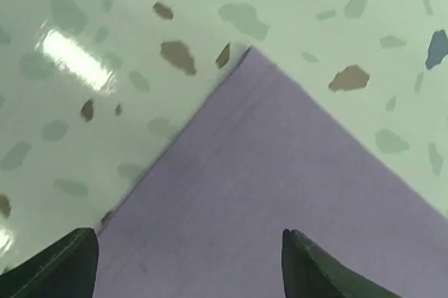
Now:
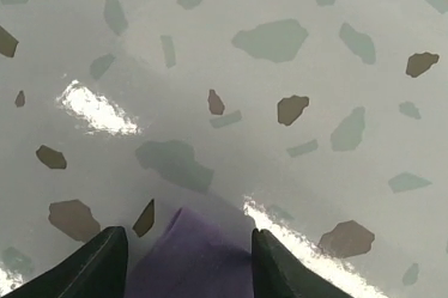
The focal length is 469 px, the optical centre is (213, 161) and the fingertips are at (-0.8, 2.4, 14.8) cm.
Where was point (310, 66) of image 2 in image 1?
out of view
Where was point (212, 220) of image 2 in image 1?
[270, 56]
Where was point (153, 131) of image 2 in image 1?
out of view
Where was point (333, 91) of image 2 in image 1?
out of view
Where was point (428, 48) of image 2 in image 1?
out of view
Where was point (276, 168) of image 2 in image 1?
[308, 26]
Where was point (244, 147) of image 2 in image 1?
[289, 11]
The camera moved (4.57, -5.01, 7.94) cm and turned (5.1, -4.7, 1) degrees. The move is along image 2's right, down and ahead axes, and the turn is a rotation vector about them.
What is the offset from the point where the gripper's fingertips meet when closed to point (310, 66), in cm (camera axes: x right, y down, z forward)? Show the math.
Match in image 1: out of view, so can't triangulate
Depth ≈ 15.7 cm
Right of the camera = (x - centre x) * depth / focal length = (310 - 213) * 15.7 / 469 = 3.2 cm
Down from the camera = (y - centre y) * depth / focal length = (66 - 161) * 15.7 / 469 = -3.2 cm
Offset = (right, down, depth) - fingertips = (3.2, -3.2, 15.7) - (-0.8, 2.4, 14.8) = (4.0, -5.6, 0.9) cm
Would the fingertips close on that exact spot? no
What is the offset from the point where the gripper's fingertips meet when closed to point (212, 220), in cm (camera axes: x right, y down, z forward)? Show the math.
Match in image 1: (270, 56)
Lens distortion: small
Corrected for the turn = (270, 56) rotated by (-5.1, 4.7, -1) degrees = (307, 97)
Shift in y = 97 - 220 = -123 px
Pixels from centre = 97 - 161 = -64 px
Depth = (focal length * move down - pixels from centre * move ahead) / shift = (469 * (-5.01) - (-64) * 7.94) / (-123) = (-2349.69 - (-508.16)) / (-123) = -1841.53 / (-123) = 15.0 cm
Right of the camera = (x - centre x) * depth / focal length = (212 - 213) * 15.0 / 469 = 0.0 cm
Down from the camera = (y - centre y) * depth / focal length = (220 - 161) * 15.0 / 469 = 1.9 cm
Offset = (right, down, depth) - fingertips = (0.0, 1.9, 15.0) - (-0.8, 2.4, 14.8) = (0.8, -0.5, 0.2) cm
Would the fingertips close on that exact spot? maybe
